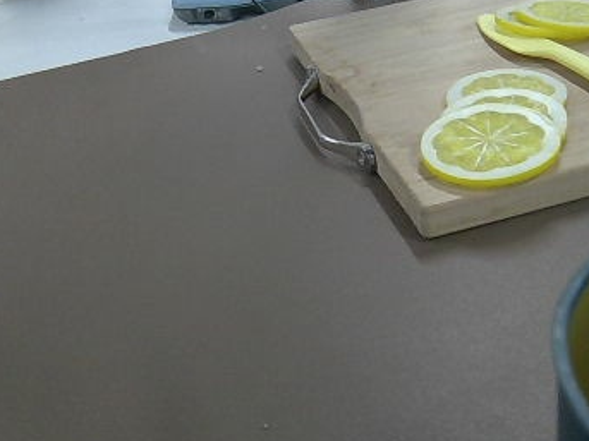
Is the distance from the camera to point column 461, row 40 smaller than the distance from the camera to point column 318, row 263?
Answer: no
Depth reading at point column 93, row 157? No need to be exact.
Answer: Maybe 440 millimeters.
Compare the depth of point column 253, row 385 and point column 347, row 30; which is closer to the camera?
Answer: Looks like point column 253, row 385.
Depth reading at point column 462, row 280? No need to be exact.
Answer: It's about 302 millimeters away.
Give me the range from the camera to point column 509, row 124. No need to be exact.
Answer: Estimated at 344 millimeters.
